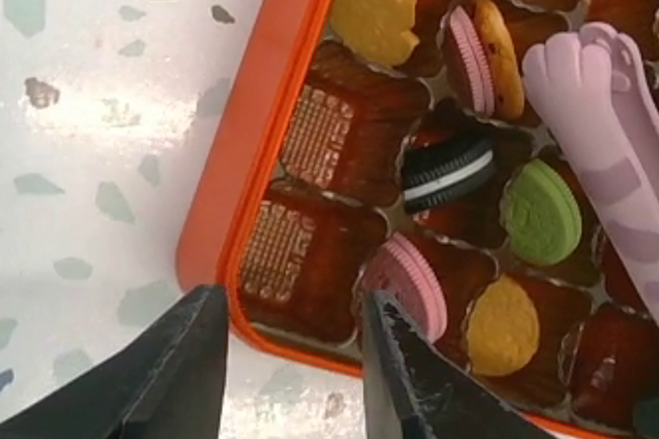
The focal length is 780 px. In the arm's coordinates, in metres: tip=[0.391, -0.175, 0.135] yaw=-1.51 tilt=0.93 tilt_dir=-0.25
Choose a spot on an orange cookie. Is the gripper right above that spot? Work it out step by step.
Orange cookie: at (489, 22)
Where the gripper would land: (188, 267)
Error right in the picture ≈ 0.091 m
Error up in the picture ≈ 0.078 m
Picture right, in the arm's axes = (cos(yaw), sin(yaw)) = (cos(-1.51), sin(-1.51)) = (0.061, -0.998)
Picture up, in the arm's axes = (-sin(yaw), cos(yaw)) = (0.998, 0.061)
Move = error right × picture right + error up × picture up = 0.091 × (0.061, -0.998) + 0.078 × (0.998, 0.061) = (0.083, -0.086) m
New position = tip + move = (0.391, -0.175) + (0.083, -0.086) = (0.474, -0.261) m
Distance to move = √(0.083² + (-0.086)²) = 0.120 m
Lined up (within 0.02 m)? 0.120 ≥ 0.02, so no
